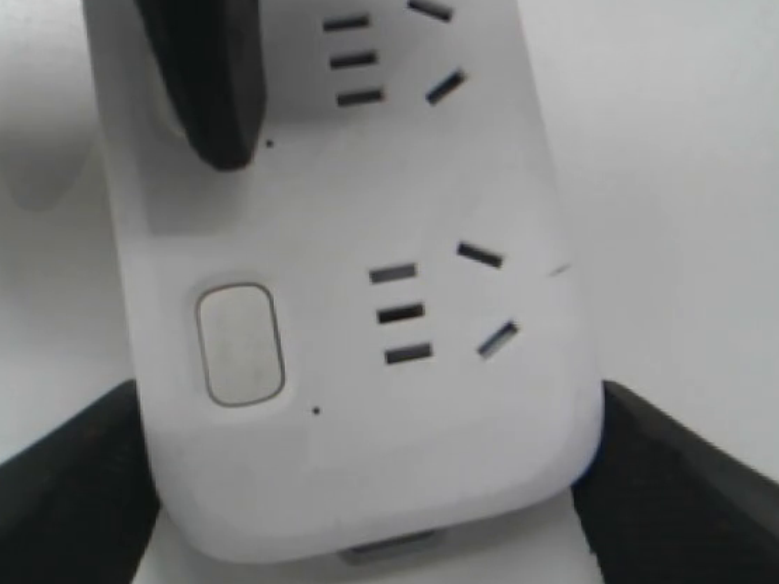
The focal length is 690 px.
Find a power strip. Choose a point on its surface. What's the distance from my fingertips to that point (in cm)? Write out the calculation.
Where the fingertips would meet: at (376, 460), depth ~ 12.0 cm
Power strip: at (361, 343), depth ~ 10.3 cm
Ahead = object depth - fingertip depth = 10.3 - 12.0 = -1.7 cm
Right of the fingertips ~ -0.2 cm
Down from the fingertips ~ -2.2 cm
Total distance = sqrt(ahead**2 + right**2 + down**2) = sqrt((-1.7)**2 + (-0.2)**2 + (-2.2)**2) = 2.8 cm
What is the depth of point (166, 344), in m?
0.10
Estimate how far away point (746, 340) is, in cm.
14.4
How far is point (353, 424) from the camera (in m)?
0.10
